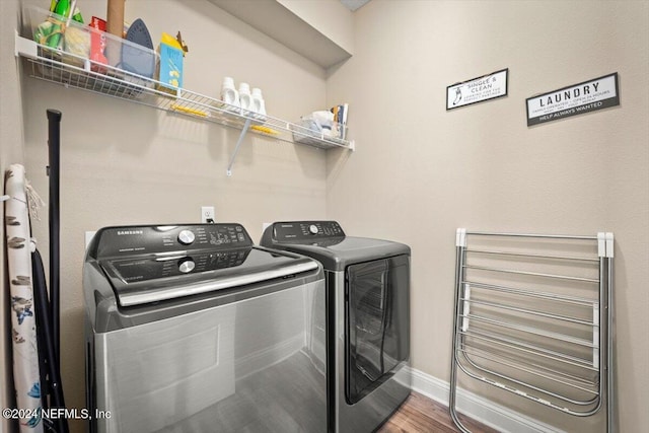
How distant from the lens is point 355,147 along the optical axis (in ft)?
7.10

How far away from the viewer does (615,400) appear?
117 centimetres

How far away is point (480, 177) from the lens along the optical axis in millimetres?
1550

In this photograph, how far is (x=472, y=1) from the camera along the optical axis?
157 cm

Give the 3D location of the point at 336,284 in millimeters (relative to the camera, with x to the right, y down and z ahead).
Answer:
(52, 303, 1242)

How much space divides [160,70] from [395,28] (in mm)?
1537

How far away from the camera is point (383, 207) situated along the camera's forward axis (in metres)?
1.99

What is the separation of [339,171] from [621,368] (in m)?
1.87

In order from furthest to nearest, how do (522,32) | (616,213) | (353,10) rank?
(353,10) → (522,32) → (616,213)

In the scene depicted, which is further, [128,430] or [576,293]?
[576,293]

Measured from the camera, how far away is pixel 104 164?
1.30 m

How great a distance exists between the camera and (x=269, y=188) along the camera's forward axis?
1.94 metres

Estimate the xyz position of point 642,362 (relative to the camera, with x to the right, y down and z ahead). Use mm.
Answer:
(1282, 589, 1122)

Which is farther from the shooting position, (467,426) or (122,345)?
(467,426)

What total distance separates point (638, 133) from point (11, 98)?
219 centimetres

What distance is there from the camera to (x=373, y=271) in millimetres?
1441

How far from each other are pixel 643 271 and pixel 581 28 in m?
1.08

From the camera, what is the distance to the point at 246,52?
183 centimetres

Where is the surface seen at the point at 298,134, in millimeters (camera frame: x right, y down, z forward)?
(-182, -578, 1956)

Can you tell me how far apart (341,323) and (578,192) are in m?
1.23

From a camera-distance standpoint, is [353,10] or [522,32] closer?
[522,32]

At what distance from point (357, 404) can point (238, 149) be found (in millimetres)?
1564

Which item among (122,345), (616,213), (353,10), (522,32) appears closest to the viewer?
(122,345)
